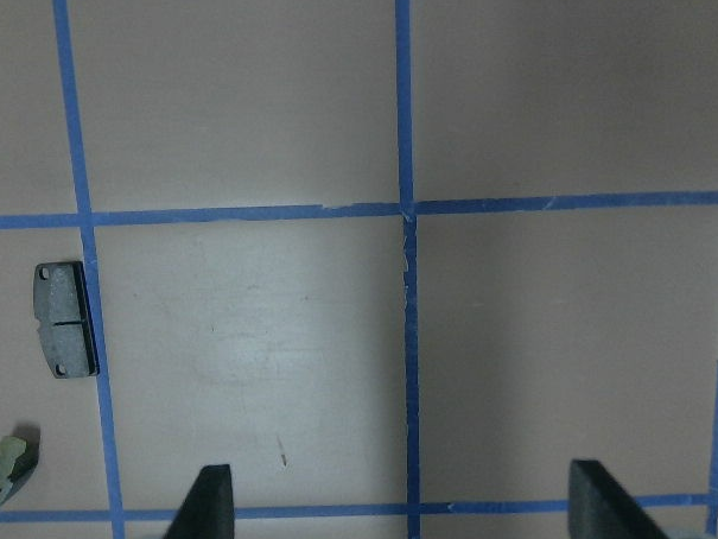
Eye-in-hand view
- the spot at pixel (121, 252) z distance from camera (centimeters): 41.3
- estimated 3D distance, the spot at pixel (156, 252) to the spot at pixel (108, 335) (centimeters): 7.6
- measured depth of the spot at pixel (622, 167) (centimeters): 40.2
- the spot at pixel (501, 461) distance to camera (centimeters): 43.6
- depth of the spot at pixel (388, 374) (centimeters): 42.6
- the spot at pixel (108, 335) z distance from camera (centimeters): 42.3
